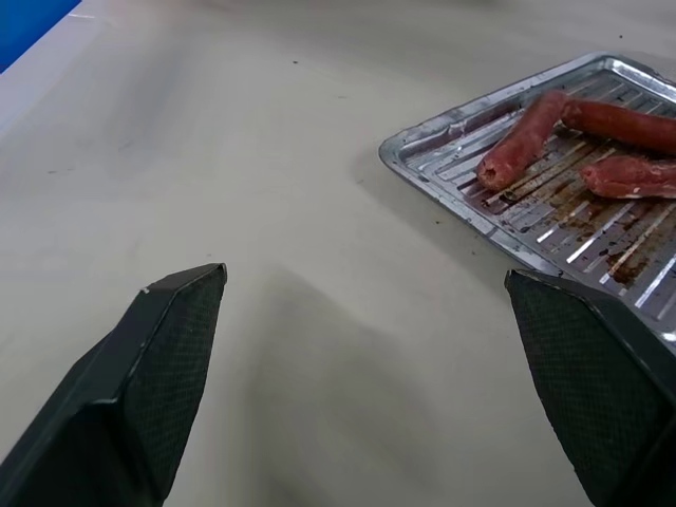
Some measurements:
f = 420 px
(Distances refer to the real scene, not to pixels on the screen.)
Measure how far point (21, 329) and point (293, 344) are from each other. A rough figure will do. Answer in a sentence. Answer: Taking depth into account, point (21, 329) and point (293, 344) are 8 centimeters apart.
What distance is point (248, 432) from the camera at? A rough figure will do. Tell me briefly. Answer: Looking through the camera, point (248, 432) is about 11 centimeters away.
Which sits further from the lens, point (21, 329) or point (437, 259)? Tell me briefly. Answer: For point (437, 259) versus point (21, 329), the deeper object is point (437, 259).
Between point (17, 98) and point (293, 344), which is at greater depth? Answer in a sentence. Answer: Comparing how far point (17, 98) and point (293, 344) are from the camera, the farther is point (17, 98).
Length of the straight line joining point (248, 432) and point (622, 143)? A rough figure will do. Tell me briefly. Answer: From point (248, 432) to point (622, 143) it is 22 centimeters.
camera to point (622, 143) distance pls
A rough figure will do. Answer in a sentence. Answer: In this image, the depth of point (622, 143) is roughly 21 centimeters.
